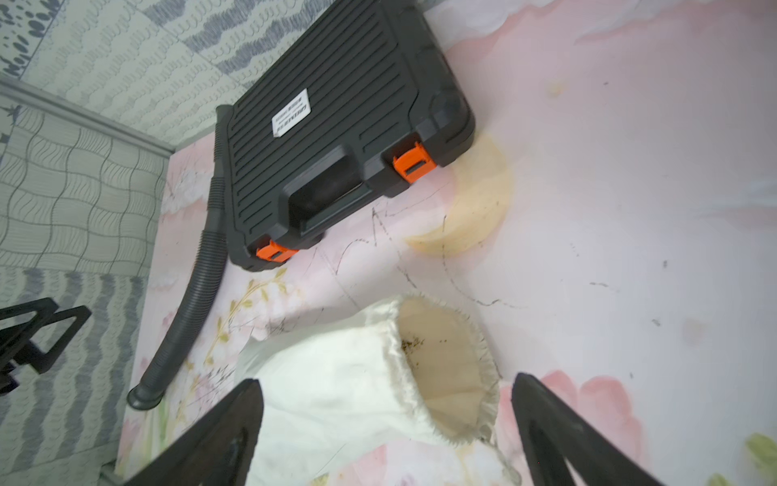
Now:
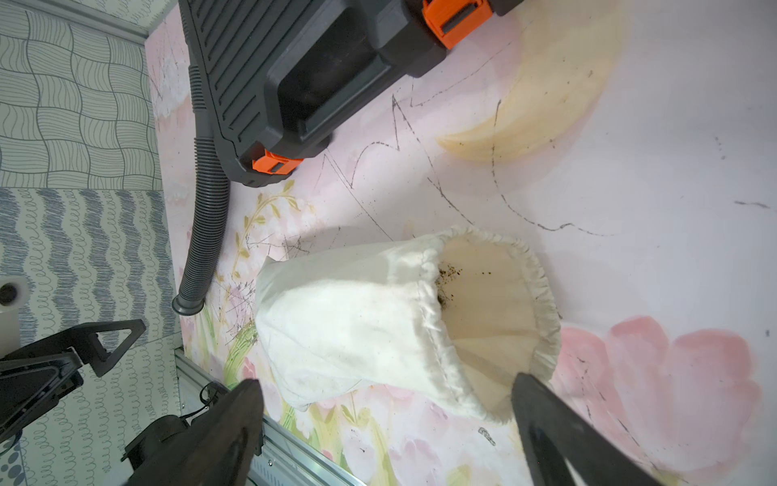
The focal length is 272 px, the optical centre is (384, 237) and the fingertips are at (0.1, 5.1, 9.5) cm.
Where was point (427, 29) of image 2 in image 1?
[396, 172]
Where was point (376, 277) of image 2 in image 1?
[357, 324]
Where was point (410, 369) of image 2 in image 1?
[379, 391]
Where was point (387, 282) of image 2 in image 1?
[365, 324]
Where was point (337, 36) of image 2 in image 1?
[336, 169]
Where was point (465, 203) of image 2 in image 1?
[425, 285]
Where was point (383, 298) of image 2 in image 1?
[361, 337]
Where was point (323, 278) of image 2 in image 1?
[313, 335]
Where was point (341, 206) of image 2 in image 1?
[326, 289]
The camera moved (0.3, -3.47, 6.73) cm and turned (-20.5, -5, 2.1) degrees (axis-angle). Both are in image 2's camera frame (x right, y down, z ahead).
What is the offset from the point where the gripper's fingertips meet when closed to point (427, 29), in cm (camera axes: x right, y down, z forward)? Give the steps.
In image 1: (396, 172)
Lens distortion: small, but non-square pixels can throw off triangulation
Depth by eye ≈ 19.1 cm
Right of the camera ≈ 3.0 cm
Down from the camera ≈ -13.6 cm
From the fingertips = (right, down, depth) − fingertips = (3.0, -13.6, 19.1) − (0.1, 5.1, 9.5) = (2.9, -18.7, 9.6) cm
Between the fingers? no
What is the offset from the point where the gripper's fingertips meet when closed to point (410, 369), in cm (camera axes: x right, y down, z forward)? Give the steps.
In image 1: (379, 391)
Lens distortion: small
Corrected for the turn = (379, 391) rotated by (20.5, 5, -2.1) degrees = (406, 280)
Parallax in y = 280 − 369 = -89 px
Pixels from centre = 280 − 237 = 43 px
Depth = (focal length × move down − pixels from centre × move ahead) / parallax = (272 × (-3.47) − 43 × 6.73) / (-89) = (-943.84 − 289.39) / (-89) = -1233.23 / (-89) = 13.9 cm
Right of the camera ≈ 1.3 cm
Down from the camera ≈ 6.3 cm
From the fingertips = (right, down, depth) − fingertips = (1.3, 6.3, 13.9) − (0.1, 5.1, 9.5) = (1.2, 1.2, 4.4) cm
Between the fingers? no
